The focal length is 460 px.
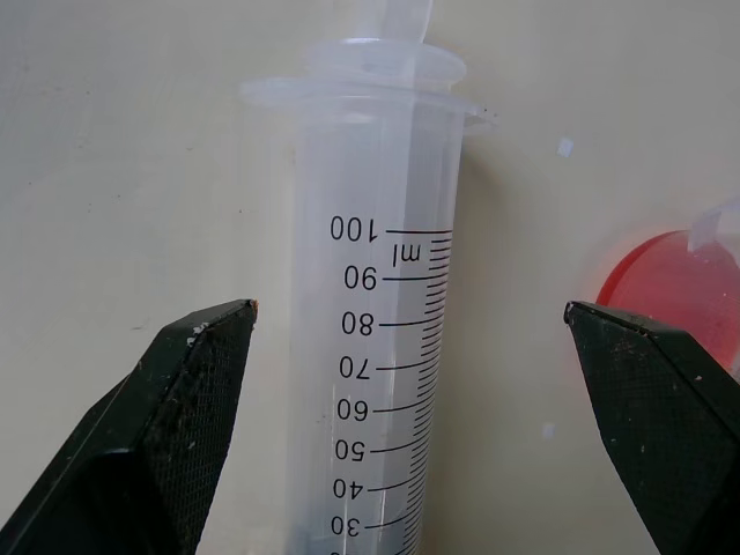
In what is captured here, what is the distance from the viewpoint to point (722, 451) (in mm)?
58

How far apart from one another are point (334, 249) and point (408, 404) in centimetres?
4.1

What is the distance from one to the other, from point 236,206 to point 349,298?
0.136ft

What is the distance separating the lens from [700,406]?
62 mm

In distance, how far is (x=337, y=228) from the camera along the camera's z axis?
0.329ft

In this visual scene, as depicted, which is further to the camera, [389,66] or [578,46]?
[578,46]

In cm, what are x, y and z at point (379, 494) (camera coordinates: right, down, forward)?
(0.3, 5.1, 11.0)

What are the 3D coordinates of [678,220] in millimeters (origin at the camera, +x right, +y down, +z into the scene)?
(107, -21, 156)

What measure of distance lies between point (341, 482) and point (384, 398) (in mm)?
24

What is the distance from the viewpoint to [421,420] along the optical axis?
0.370 feet

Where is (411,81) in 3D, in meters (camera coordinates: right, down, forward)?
(0.009, -0.043, 0.097)

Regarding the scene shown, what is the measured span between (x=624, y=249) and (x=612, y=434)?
0.292ft

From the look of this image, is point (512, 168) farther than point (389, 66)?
Yes

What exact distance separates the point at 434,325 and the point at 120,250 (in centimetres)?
8.0

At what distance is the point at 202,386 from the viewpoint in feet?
0.236

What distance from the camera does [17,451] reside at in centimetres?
11.5

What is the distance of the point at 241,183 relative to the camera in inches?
4.63

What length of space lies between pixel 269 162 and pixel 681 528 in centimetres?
11.1

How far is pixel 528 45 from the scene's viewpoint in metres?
0.128

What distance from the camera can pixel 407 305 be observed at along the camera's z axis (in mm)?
103

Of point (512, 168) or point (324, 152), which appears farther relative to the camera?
point (512, 168)
